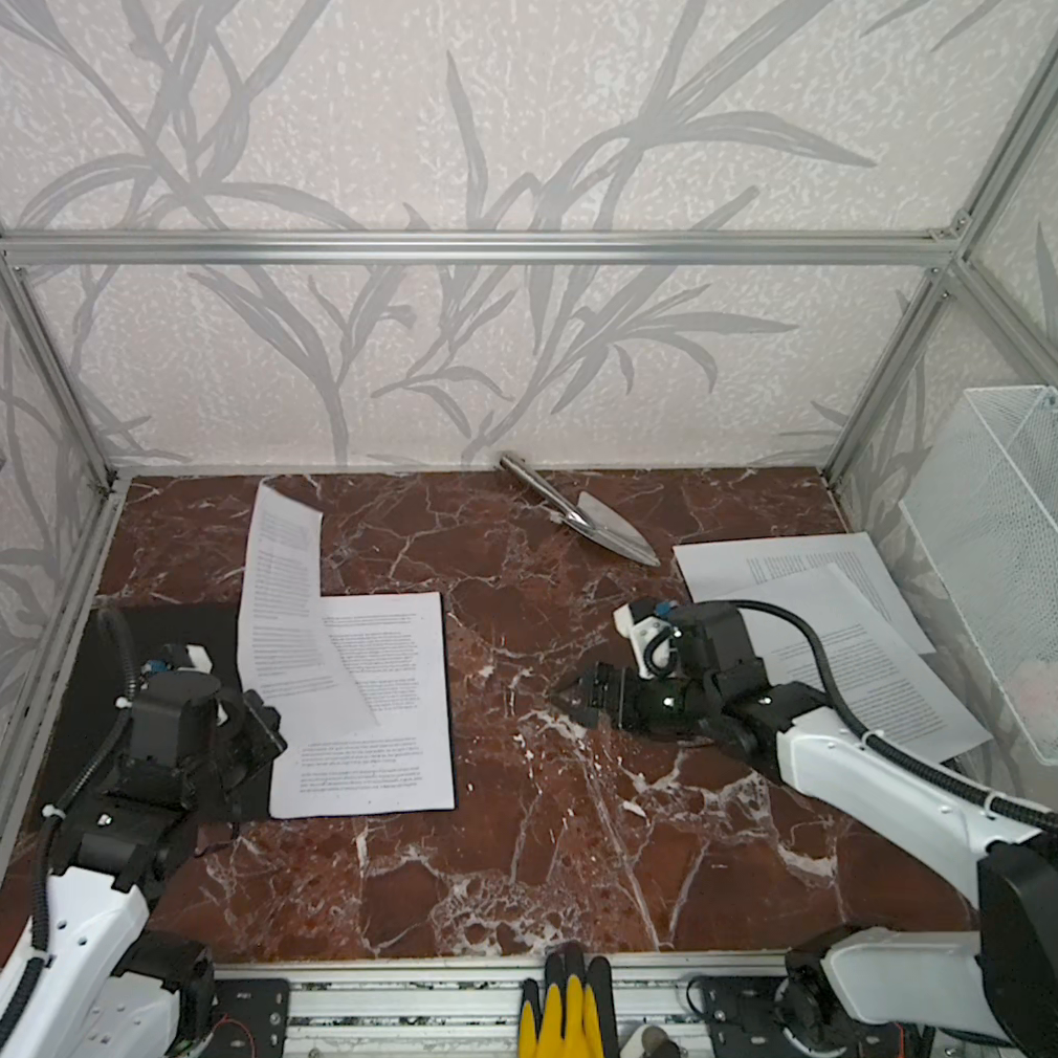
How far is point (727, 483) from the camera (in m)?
1.23
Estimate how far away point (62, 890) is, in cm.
51.6
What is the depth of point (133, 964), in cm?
65.1
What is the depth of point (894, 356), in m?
1.09
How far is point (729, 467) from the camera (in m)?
1.27
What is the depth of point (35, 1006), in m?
0.46
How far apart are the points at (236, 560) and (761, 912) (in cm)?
79.9
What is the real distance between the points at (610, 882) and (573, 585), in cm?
40.4
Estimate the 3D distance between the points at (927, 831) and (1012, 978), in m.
0.09
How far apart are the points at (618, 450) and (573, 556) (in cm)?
23.2
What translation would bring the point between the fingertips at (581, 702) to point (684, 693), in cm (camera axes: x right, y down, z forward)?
7.9, -3.3, -11.7
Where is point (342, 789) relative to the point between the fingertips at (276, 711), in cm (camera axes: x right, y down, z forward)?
5.9, 11.0, 8.9
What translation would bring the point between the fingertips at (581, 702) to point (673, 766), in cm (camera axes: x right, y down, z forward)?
12.1, 8.9, 5.6
